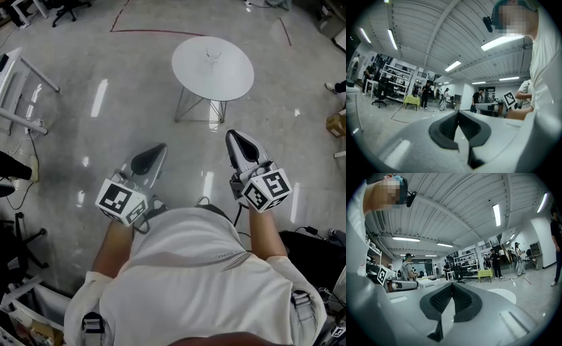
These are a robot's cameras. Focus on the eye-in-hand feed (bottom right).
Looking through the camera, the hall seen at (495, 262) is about 2.32 m away.
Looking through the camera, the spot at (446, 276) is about 4.26 m away.
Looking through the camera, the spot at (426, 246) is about 3.65 m away.
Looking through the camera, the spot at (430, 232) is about 2.34 m away.
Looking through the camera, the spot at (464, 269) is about 3.18 m away.
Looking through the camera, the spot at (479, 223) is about 2.12 m away.
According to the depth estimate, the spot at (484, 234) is 3.16 m from the camera.
